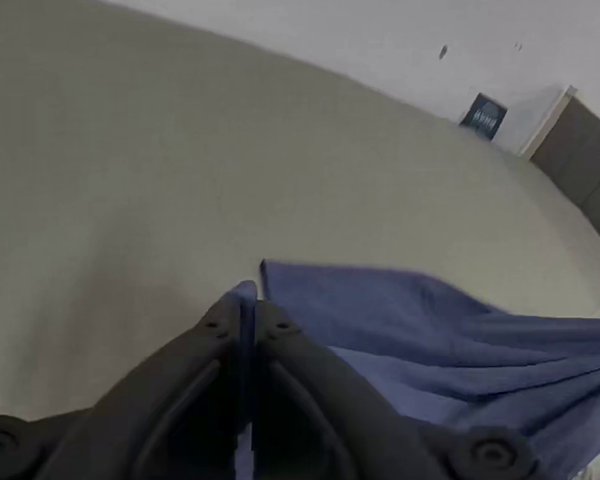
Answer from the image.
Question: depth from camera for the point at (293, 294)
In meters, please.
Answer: 0.333

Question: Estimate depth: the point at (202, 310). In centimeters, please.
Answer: 30.0

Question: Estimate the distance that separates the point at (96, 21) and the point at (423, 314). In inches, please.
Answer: 31.1

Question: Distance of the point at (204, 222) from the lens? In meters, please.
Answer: 0.361

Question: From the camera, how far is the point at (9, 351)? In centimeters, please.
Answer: 19.5

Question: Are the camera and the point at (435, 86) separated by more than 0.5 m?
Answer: Yes

